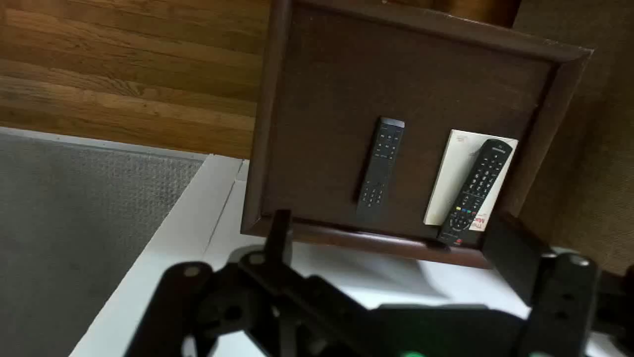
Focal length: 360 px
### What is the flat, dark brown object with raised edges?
A wooden tray

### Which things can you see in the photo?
There are two remotes, a pale book or pad, a brown tray, a white surface, a wooden floor, a grey textured area and parts of a black gripper.

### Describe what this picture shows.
A robot gripper is over a dark brown wooden tray holding two remote controls and a small pale book or notepad, with a wooden floor and a grey surface nearby.

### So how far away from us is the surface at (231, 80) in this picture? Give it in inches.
49.8 inches

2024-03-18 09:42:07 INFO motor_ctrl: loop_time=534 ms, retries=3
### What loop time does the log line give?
The log line gives a loop time of 534 ms.

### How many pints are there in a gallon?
Eight pints

